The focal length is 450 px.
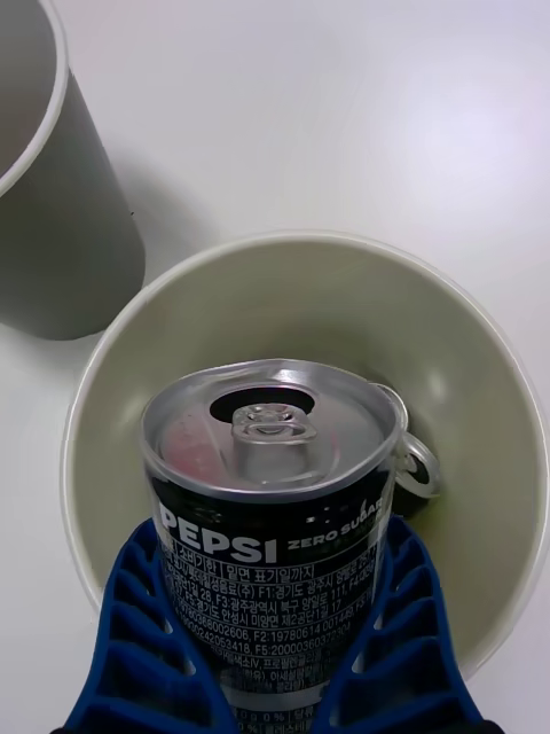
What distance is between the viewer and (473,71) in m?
0.50

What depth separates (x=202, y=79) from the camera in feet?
1.65

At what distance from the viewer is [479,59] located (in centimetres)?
50.1

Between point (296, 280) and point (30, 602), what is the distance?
14.17 inches

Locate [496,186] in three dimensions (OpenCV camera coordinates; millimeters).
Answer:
(237, -193, 467)

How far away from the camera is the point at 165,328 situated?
0.779 feet

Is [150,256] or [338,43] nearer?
[150,256]

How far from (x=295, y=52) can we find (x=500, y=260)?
1.079 feet

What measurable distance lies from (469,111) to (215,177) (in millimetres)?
286

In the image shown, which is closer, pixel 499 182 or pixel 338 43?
pixel 499 182

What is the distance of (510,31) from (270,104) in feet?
0.95

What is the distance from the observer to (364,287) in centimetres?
25.5

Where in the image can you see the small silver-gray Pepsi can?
(272, 482)

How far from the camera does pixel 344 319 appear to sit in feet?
0.95

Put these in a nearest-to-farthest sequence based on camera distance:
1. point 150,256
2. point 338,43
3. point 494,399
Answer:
point 494,399 < point 150,256 < point 338,43

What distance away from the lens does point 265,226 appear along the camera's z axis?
463mm

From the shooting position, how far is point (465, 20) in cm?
51.2

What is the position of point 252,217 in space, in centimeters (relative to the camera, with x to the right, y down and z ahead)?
(-1.8, -15.8, 46.5)
